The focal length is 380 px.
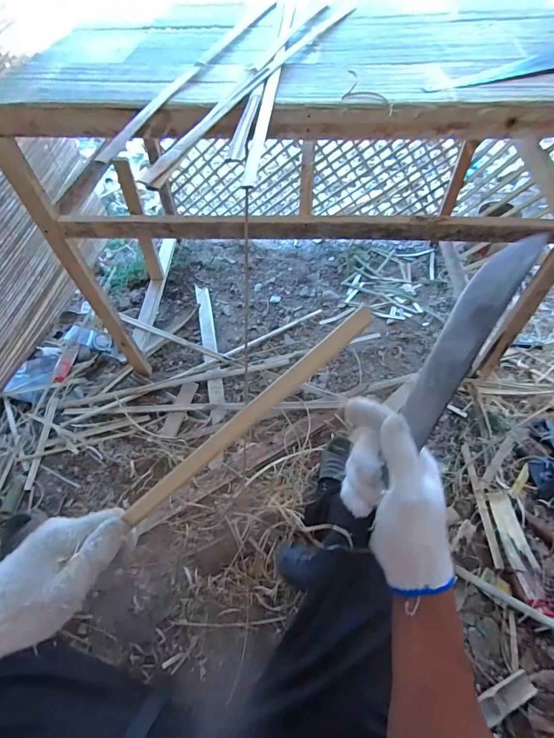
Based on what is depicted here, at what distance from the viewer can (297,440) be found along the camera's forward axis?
1.08m

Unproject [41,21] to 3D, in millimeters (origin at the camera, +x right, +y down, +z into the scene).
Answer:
(-660, -977, 1069)

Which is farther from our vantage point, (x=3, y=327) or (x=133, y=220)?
(x=3, y=327)

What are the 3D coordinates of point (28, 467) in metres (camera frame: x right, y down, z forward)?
(-0.694, 0.276, 1.063)

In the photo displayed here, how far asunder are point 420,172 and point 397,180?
8.4cm

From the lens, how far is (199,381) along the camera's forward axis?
123.6cm

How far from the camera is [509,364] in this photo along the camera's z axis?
123.9 centimetres

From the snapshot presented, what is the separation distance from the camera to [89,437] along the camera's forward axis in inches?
44.37

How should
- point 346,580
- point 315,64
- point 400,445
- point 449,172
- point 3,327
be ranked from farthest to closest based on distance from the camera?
point 449,172, point 3,327, point 315,64, point 346,580, point 400,445

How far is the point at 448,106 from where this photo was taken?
63.2cm

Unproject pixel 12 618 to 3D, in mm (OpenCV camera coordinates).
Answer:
(-199, 188, 287)

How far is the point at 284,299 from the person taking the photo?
4.936ft

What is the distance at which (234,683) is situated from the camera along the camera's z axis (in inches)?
31.52

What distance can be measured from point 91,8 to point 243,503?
1.50 m

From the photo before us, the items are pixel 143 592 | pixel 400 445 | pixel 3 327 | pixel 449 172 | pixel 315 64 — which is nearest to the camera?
pixel 400 445

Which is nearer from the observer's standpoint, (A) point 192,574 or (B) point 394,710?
(B) point 394,710

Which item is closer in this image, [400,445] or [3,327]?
[400,445]

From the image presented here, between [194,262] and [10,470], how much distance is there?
996 millimetres

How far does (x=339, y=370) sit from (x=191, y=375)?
49.6 centimetres

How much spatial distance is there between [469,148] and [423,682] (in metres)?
1.59

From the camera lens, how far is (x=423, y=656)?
0.31 m

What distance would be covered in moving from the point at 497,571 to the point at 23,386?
1410 millimetres

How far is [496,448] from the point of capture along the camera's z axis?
107.1 centimetres
